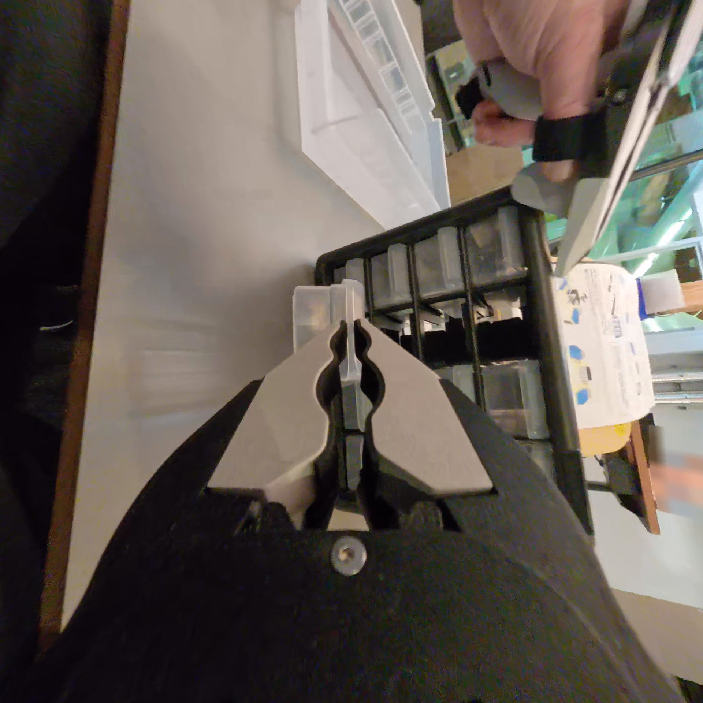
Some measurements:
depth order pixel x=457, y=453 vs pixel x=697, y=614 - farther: Pixel x=697, y=614
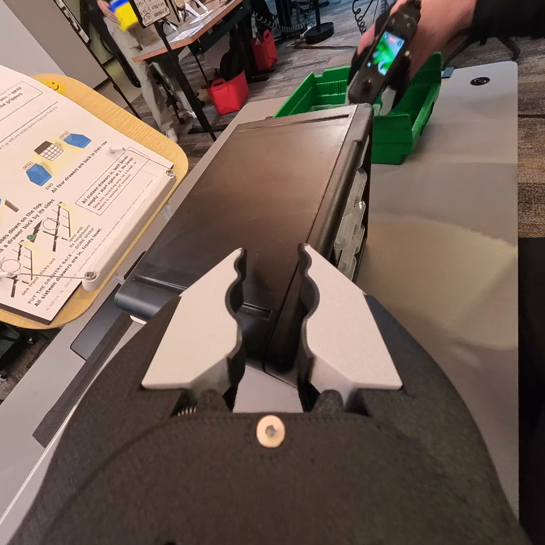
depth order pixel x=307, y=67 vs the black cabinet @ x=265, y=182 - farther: Pixel x=307, y=67
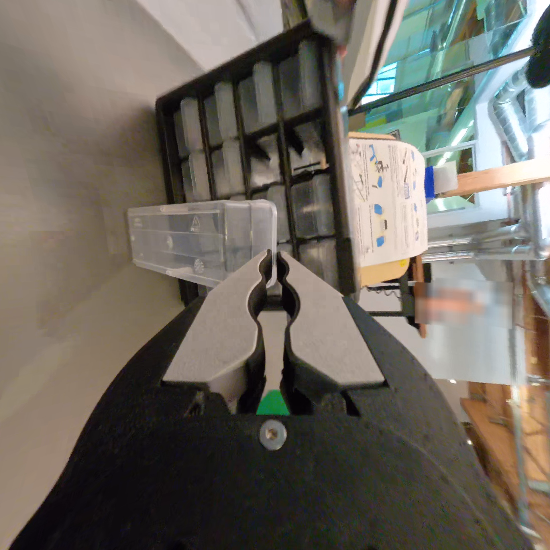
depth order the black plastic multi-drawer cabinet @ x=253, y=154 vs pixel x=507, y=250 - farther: Pixel x=507, y=250
